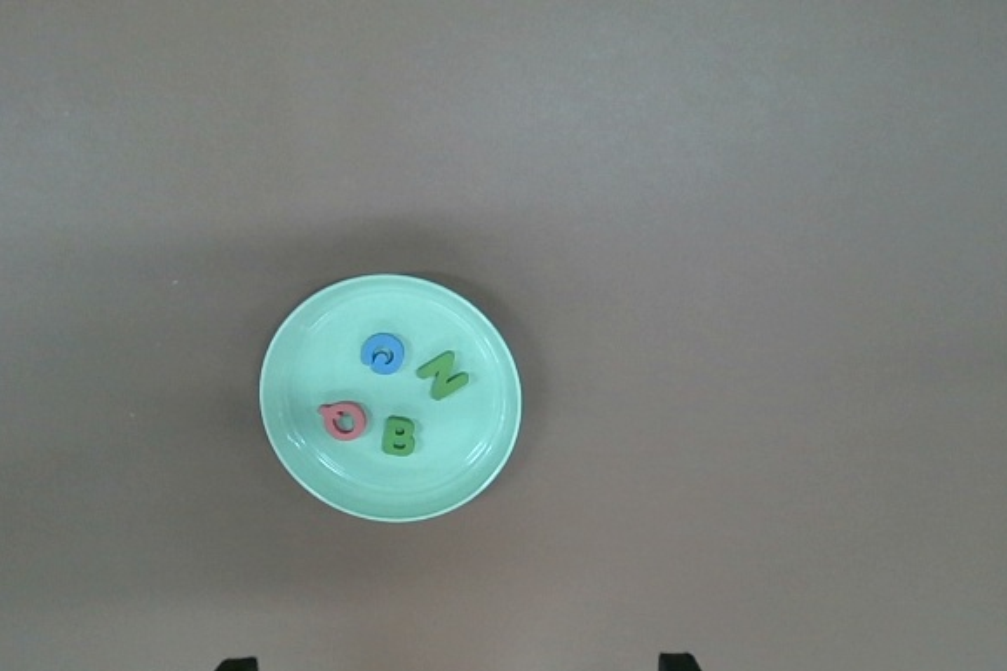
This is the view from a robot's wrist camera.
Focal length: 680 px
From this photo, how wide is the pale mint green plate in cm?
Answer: 19.7 centimeters
